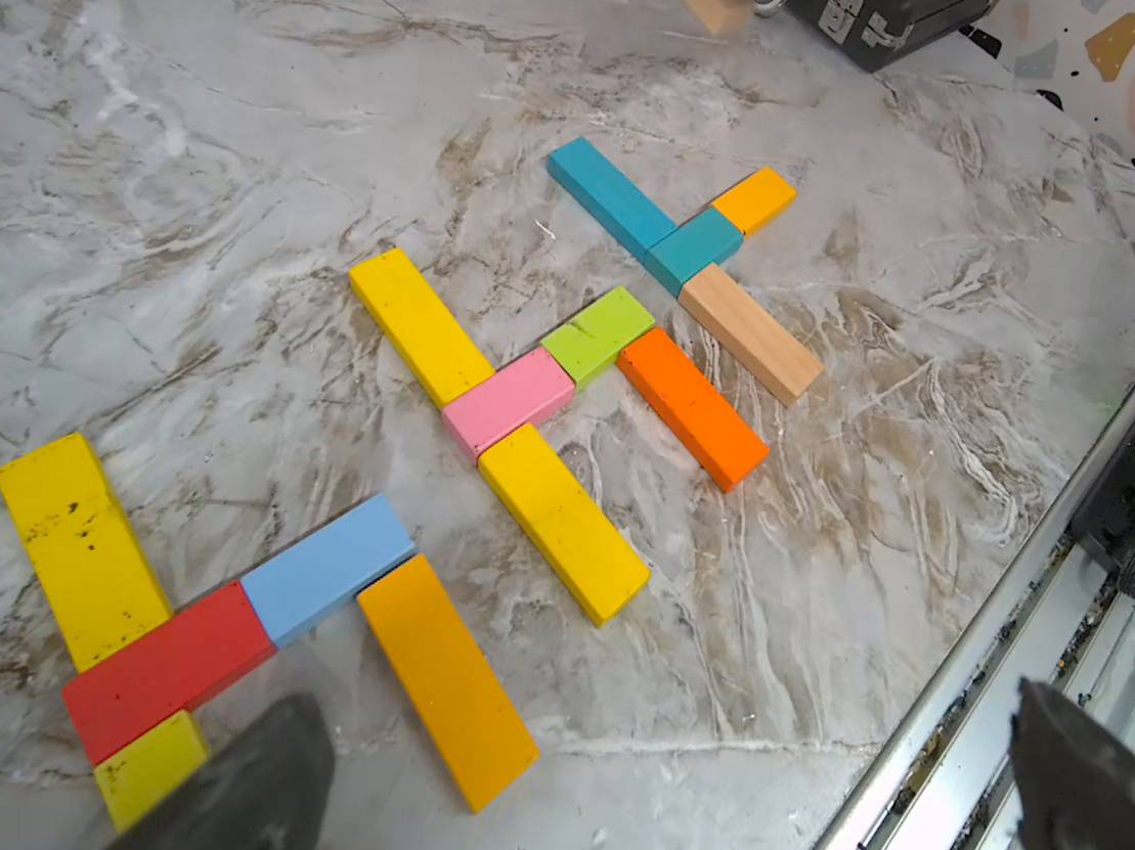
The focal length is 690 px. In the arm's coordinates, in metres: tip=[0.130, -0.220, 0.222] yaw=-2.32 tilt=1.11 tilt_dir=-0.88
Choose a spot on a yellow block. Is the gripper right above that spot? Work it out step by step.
Yellow block: at (465, 707)
Spot straight below the gripper: (530, 811)
Offset right in the picture ≈ -0.030 m
Offset up in the picture ≈ 0.031 m
Picture right, in the arm's axes = (cos(yaw), sin(yaw)) = (cos(-2.32), sin(-2.32)) = (-0.681, -0.732)
Picture up, in the arm's axes = (-sin(yaw), cos(yaw)) = (0.732, -0.681)
Move = offset right × picture right + offset up × picture up = -0.030 × (-0.681, -0.732) + 0.031 × (0.732, -0.681) = (0.043, 0.001) m
Target = tip + move = (0.130, -0.220) + (0.043, 0.001) = (0.173, -0.219) m
Distance to move = √(0.043² + 0.001²) = 0.043 m
Lined up (within 0.02 m)? 0.043 ≥ 0.02, so no
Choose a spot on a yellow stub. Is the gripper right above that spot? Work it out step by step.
Yellow stub: at (76, 532)
Spot straight below the gripper: (530, 811)
Offset right in the picture ≈ -0.184 m
Offset up in the picture ≈ 0.083 m
Picture right, in the arm's axes = (cos(yaw), sin(yaw)) = (cos(-2.32), sin(-2.32)) = (-0.681, -0.732)
Picture up, in the arm's axes = (-sin(yaw), cos(yaw)) = (0.732, -0.681)
Move = offset right × picture right + offset up × picture up = -0.184 × (-0.681, -0.732) + 0.083 × (0.732, -0.681) = (0.186, 0.078) m
Target = tip + move = (0.130, -0.220) + (0.186, 0.078) = (0.316, -0.142) m
Distance to move = √(0.186² + 0.078²) = 0.202 m
Lined up (within 0.02 m)? 0.202 ≥ 0.02, so no
